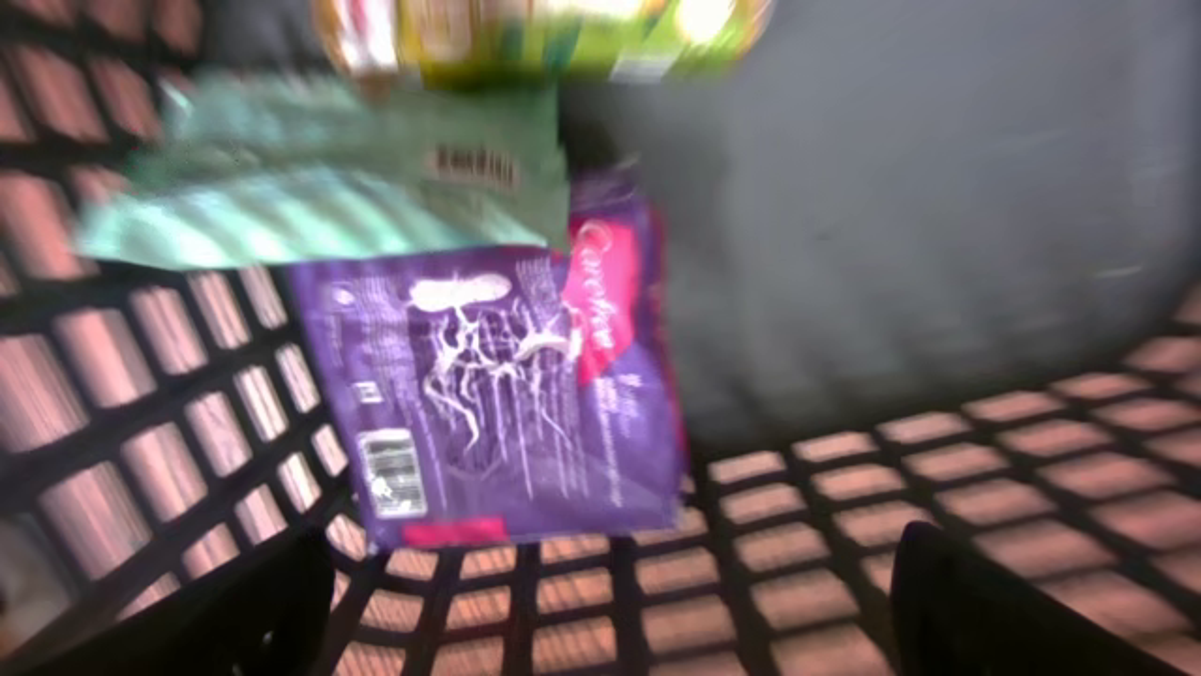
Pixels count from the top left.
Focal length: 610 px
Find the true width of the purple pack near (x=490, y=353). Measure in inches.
4.5in.
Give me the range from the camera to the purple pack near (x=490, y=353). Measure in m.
0.193m.
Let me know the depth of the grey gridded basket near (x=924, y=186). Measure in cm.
24.0cm.
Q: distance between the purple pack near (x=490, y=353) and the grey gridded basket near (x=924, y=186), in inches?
7.1in.
